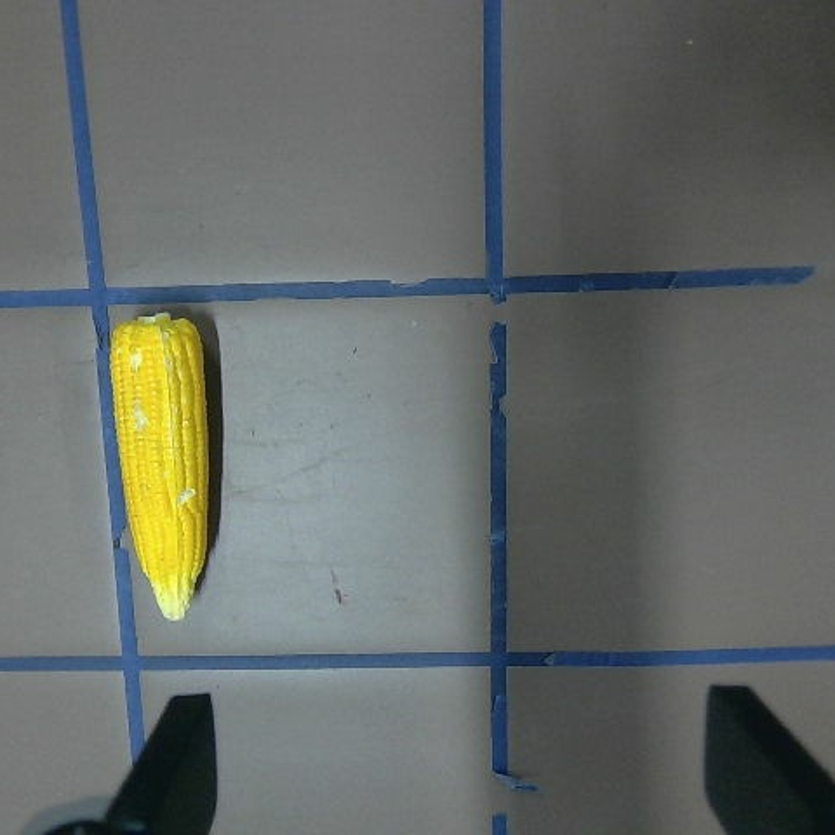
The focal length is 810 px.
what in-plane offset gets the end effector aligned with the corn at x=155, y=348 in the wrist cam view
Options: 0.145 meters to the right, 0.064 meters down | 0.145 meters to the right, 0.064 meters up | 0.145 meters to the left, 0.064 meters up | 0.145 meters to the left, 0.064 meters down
0.145 meters to the left, 0.064 meters up
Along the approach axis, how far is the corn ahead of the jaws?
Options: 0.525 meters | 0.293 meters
0.293 meters
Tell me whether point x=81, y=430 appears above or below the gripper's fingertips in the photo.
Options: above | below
above
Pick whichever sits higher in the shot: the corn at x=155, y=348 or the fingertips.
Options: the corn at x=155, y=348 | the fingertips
the corn at x=155, y=348
